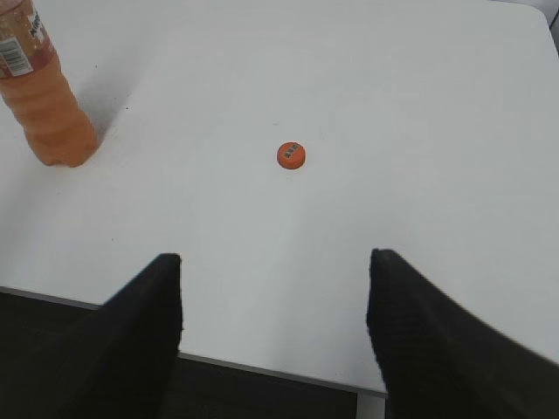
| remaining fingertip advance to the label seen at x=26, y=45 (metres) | 0.252 |
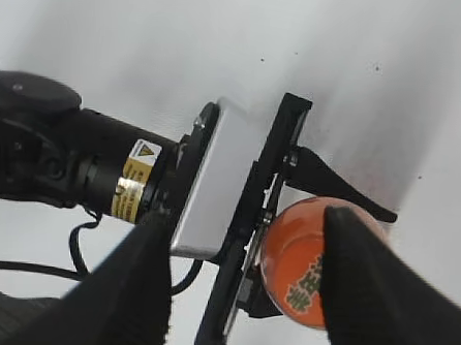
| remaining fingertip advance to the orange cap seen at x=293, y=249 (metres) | 0.050 |
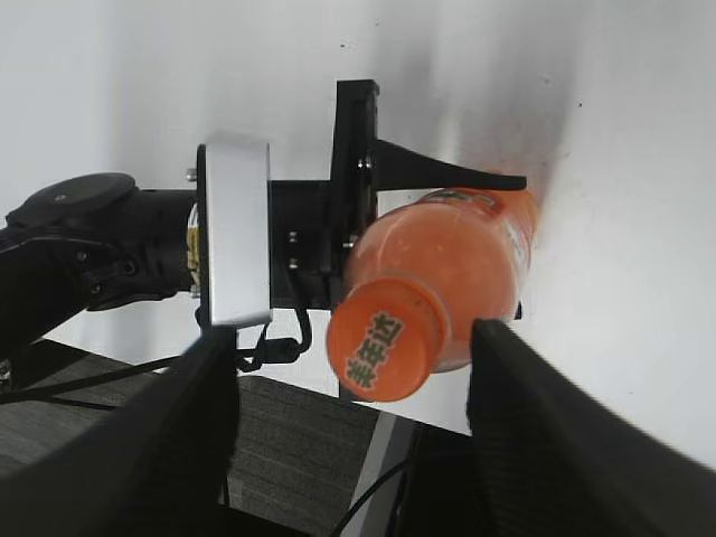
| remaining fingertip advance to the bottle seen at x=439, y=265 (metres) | 0.050 |
